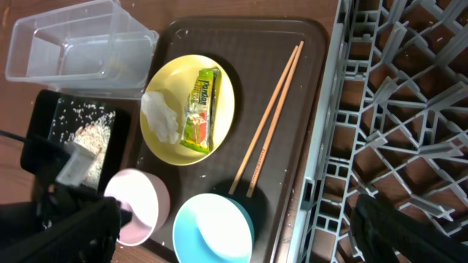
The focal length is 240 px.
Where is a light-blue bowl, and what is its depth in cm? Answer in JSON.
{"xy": [213, 226], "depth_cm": 35.7}
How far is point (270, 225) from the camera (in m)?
0.328
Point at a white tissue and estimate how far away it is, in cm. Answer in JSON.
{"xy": [161, 116], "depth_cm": 39.9}
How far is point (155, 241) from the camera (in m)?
0.403
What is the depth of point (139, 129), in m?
0.451
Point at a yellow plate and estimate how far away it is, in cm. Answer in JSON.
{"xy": [172, 81], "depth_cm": 42.7}
